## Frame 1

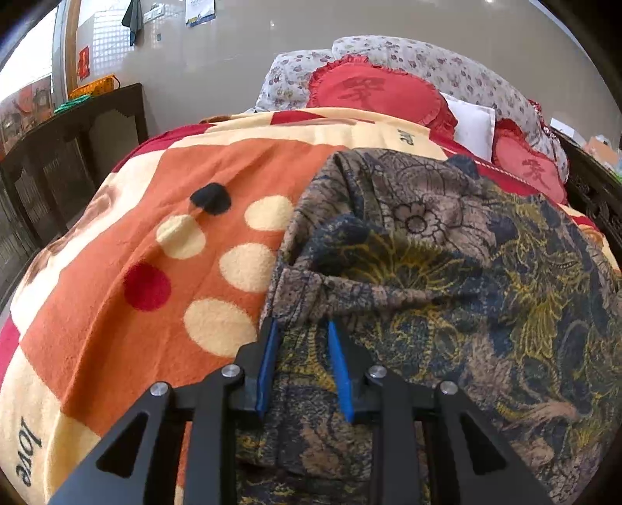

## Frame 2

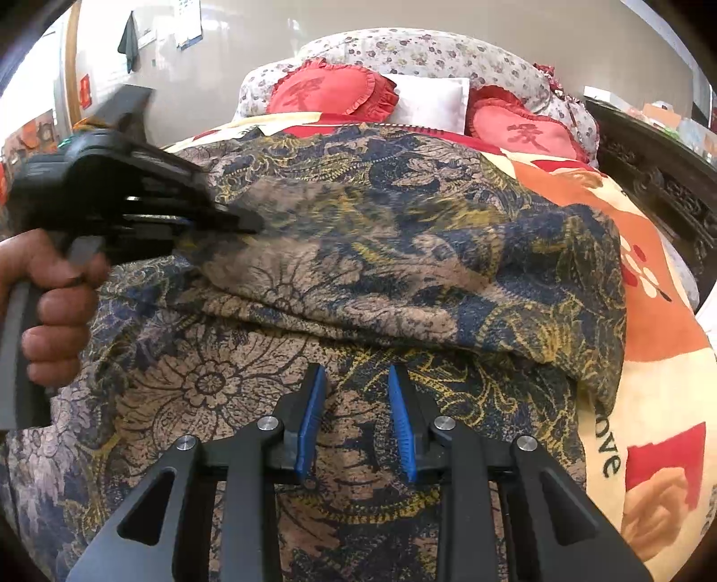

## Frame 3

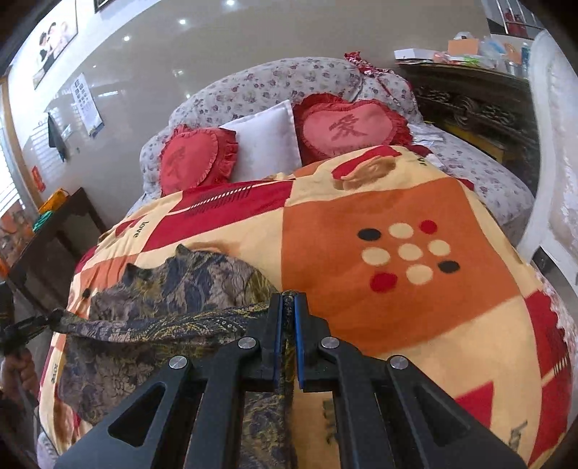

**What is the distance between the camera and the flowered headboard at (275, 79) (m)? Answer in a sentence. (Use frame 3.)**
In camera coordinates, the flowered headboard at (275, 79) has a depth of 0.711 metres.

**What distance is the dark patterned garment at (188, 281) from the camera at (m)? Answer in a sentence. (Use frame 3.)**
The camera is separated from the dark patterned garment at (188, 281) by 0.289 metres.

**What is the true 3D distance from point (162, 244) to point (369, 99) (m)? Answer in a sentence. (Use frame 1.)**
Measured in 3D, the distance from point (162, 244) to point (369, 99) is 0.567 metres.

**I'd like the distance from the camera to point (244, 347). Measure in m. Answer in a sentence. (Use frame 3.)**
The distance between the camera and point (244, 347) comes out to 0.073 metres.

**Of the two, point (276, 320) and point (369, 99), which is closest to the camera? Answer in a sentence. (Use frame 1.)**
Between point (276, 320) and point (369, 99), the one closer to the camera is point (276, 320).

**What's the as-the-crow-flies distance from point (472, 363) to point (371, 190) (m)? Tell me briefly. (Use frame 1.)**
The estimated distance from point (371, 190) to point (472, 363) is 0.114 metres.

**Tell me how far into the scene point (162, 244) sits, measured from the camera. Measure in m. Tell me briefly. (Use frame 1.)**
The depth of point (162, 244) is 0.127 metres.

